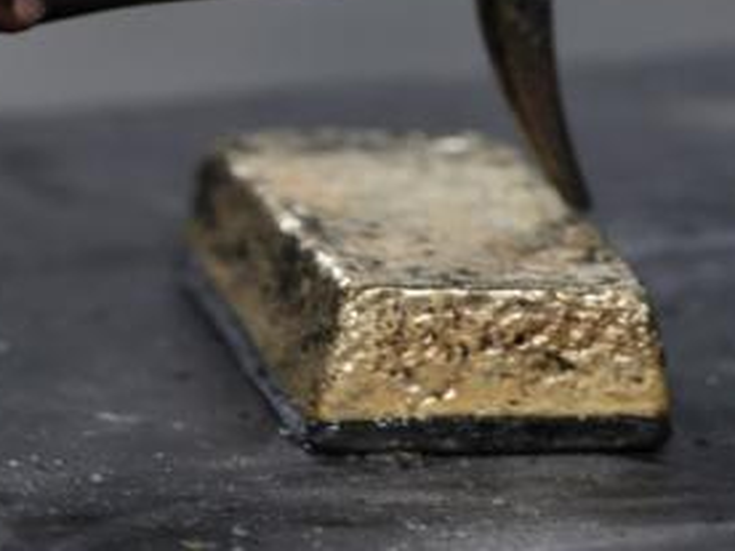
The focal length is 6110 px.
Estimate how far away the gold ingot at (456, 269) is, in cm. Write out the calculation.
Edge pixels: (188, 286), (643, 286)
Actual size ≈ 11.9 cm
Size in the image = 643 - 188 = 455 px
Depth = focal length × actual size / size in the image = 6110 × 11.9 / 455 = 159.8 cm
